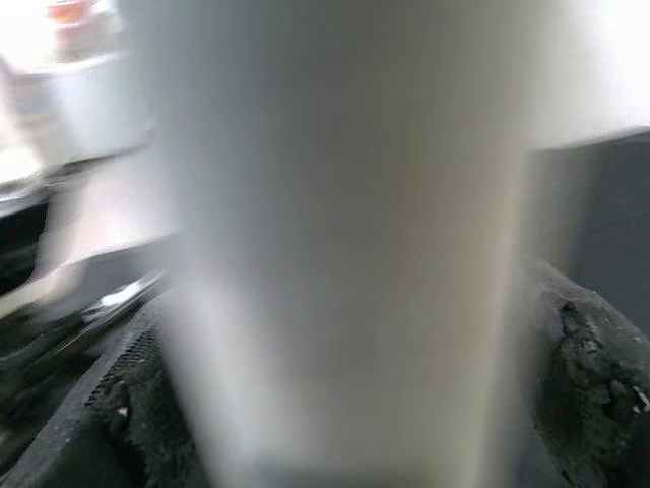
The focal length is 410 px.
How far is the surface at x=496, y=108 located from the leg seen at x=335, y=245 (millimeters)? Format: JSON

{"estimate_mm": 23}

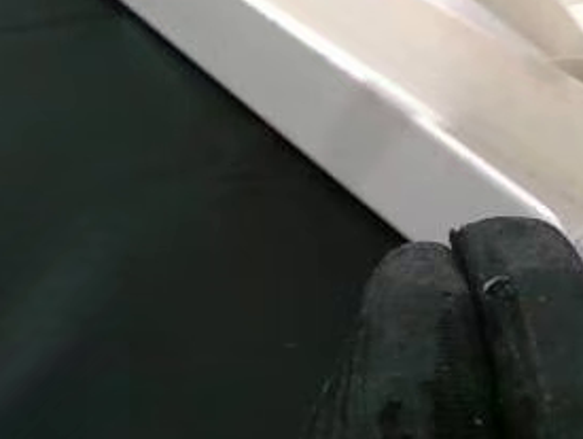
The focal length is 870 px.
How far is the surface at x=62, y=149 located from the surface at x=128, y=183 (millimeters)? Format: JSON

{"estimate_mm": 24}

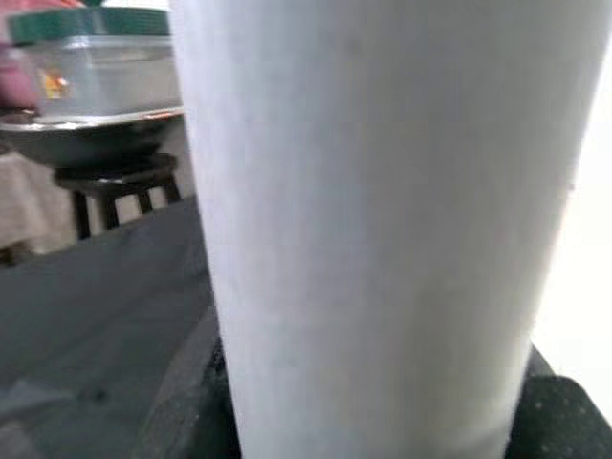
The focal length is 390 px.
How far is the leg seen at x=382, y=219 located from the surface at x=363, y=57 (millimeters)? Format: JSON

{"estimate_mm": 18}

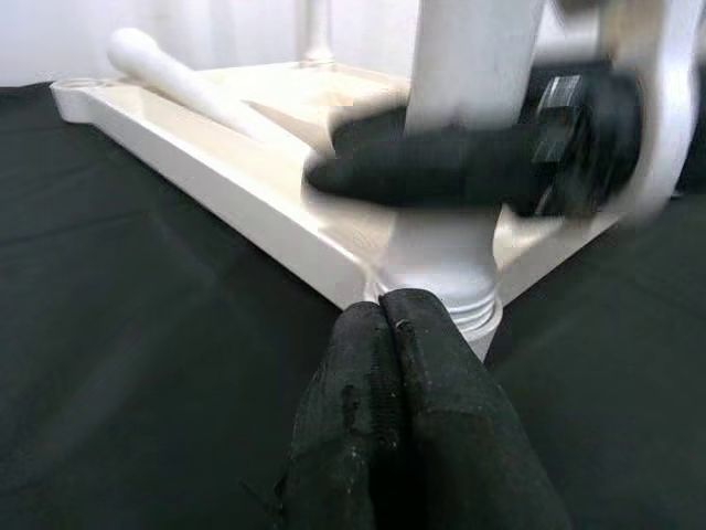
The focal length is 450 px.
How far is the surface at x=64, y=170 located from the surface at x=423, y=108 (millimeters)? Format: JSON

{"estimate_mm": 331}

